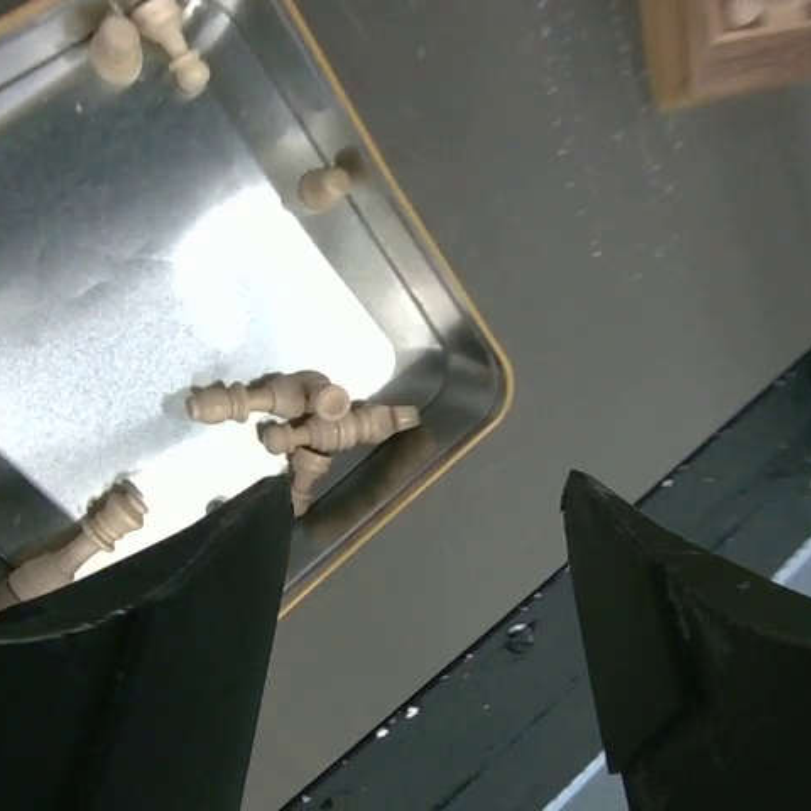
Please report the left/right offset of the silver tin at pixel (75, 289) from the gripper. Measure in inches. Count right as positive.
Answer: -4.8
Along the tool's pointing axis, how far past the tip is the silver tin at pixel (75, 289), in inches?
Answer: 3.7
